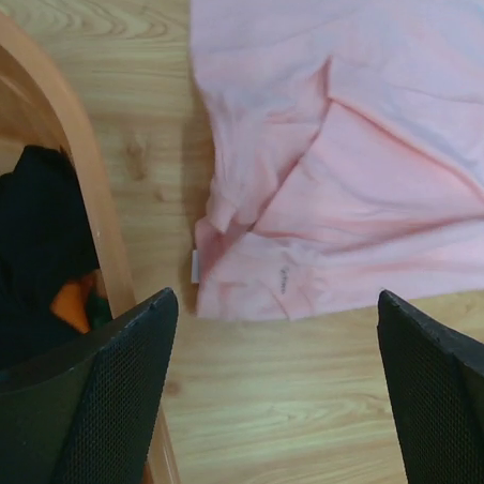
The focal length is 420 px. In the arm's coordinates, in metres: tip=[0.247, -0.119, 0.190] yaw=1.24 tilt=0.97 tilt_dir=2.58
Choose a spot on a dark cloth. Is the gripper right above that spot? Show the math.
Dark cloth: at (11, 238)
Where the gripper would land: (202, 289)
Offset right in the picture ≈ -0.106 m
Offset up in the picture ≈ 0.027 m
Picture right, in the arm's axes = (cos(yaw), sin(yaw)) = (cos(1.24), sin(1.24)) = (0.325, 0.946)
Picture up, in the arm's axes = (-sin(yaw), cos(yaw)) = (-0.946, 0.325)
Move = offset right × picture right + offset up × picture up = -0.106 × (0.325, 0.946) + 0.027 × (-0.946, 0.325) = (-0.060, -0.092) m
Target = tip + move = (0.247, -0.119) + (-0.060, -0.092) = (0.187, -0.211) m
Length of the move = √((-0.060)² + (-0.092)²) = 0.110 m
Lined up (within 0.02 m)? 0.110 ≥ 0.02, so no
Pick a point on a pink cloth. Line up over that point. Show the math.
Pink cloth: at (416, 135)
Where the gripper would land: (202, 289)
Offset right in the picture ≈ 0.190 m
Offset up in the picture ≈ 0.139 m
Picture right, in the arm's axes = (cos(yaw), sin(yaw)) = (cos(1.24), sin(1.24)) = (0.325, 0.946)
Picture up, in the arm's axes = (-sin(yaw), cos(yaw)) = (-0.946, 0.325)
Move = offset right × picture right + offset up × picture up = 0.190 × (0.325, 0.946) + 0.139 × (-0.946, 0.325) = (-0.070, 0.225) m
Target = tip + move = (0.247, -0.119) + (-0.070, 0.225) = (0.177, 0.106) m
Length of the move = √((-0.070)² + 0.225²) = 0.236 m
Already lined up (within 0.02 m)? 0.236 ≥ 0.02, so no
